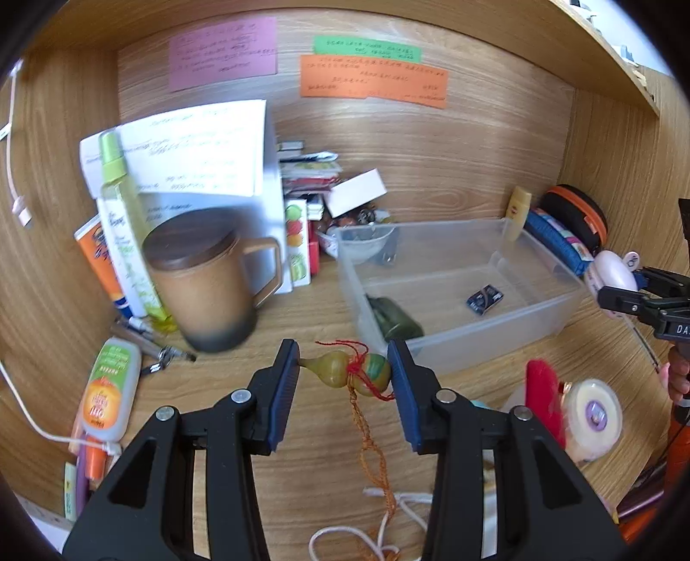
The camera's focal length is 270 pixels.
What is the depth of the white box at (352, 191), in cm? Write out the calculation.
Real size ≈ 3.6 cm
Endpoints: (347, 179), (360, 206)
Size in the image = √((360 − 347)² + (206 − 179)²) = 30 px
Depth = focal length × real size / size in the image = 270 × 3.6 / 30 = 32.4 cm
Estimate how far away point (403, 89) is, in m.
0.293
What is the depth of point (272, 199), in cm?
23.5
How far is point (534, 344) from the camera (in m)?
0.250
